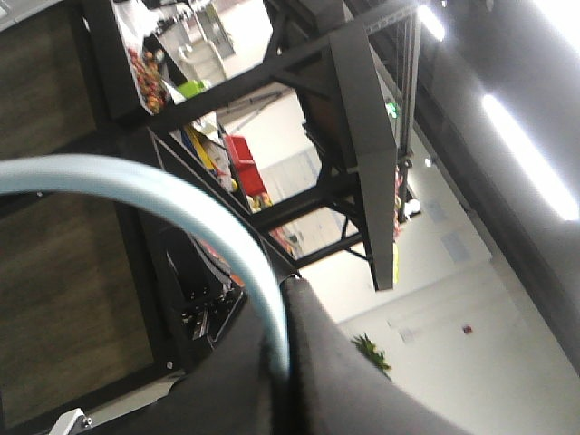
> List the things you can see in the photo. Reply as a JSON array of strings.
["pale blue curved strip", "dark frame", "shelves with assorted items", "red object", "ceiling lights", "white wall", "green plant"]
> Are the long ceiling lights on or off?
The long ceiling lights are on.
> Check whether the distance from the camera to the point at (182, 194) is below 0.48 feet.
yep
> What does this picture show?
It is a tilted view of a room with white walls, dark frames and shelving holding assorted items, bright ceiling lights, and a blurry pale blue curved strip close to the camera.
